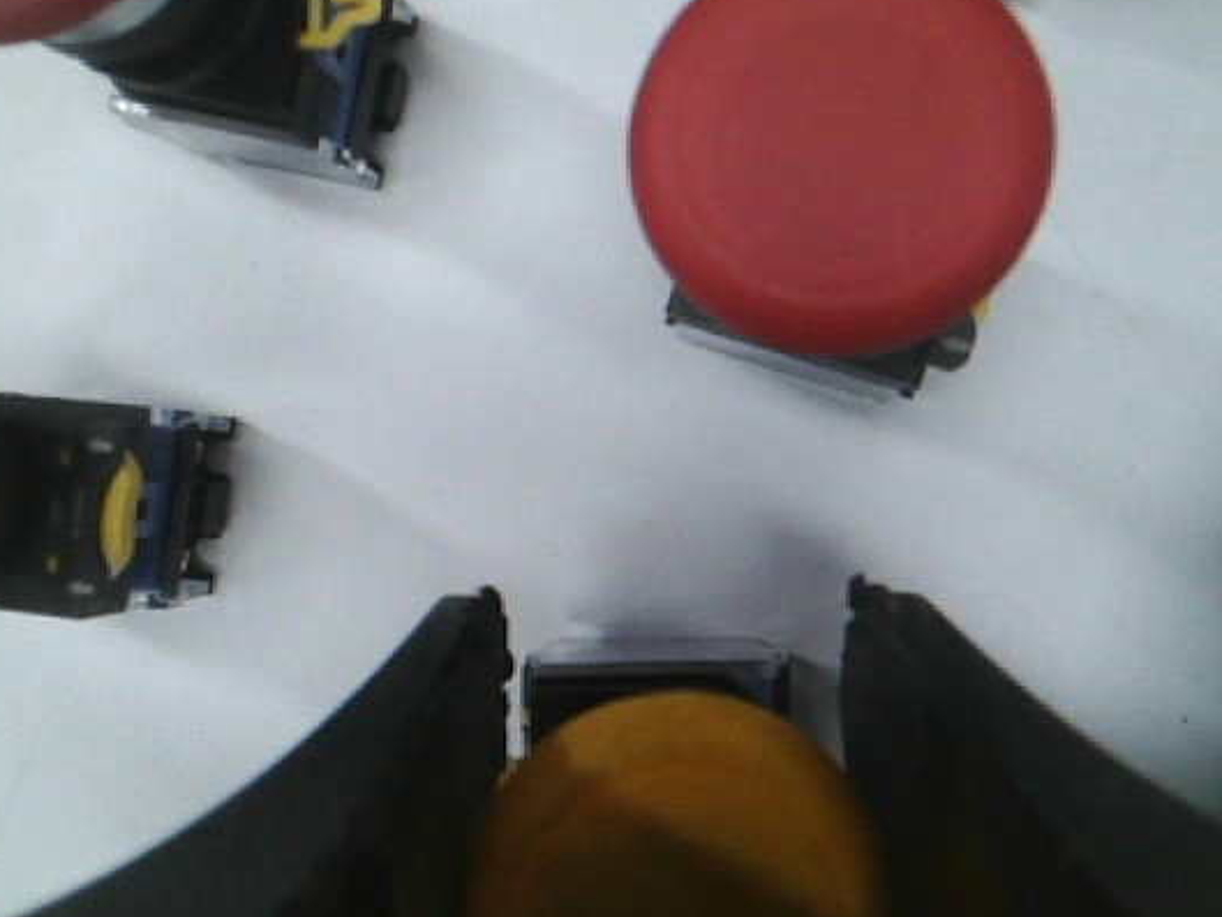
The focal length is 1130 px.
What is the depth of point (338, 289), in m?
0.183
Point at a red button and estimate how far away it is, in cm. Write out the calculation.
Location: (842, 139)
Opposite edges: (631, 146), (1052, 146)
Span in the image = 1052 - 631 = 421 px
Real span ≈ 3.7 cm
Distance from the camera = focal length × real span / span in the image = 1130 × 3.7 / 421 = 9.9 cm
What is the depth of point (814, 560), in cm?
17.2
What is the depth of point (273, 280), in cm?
18.4
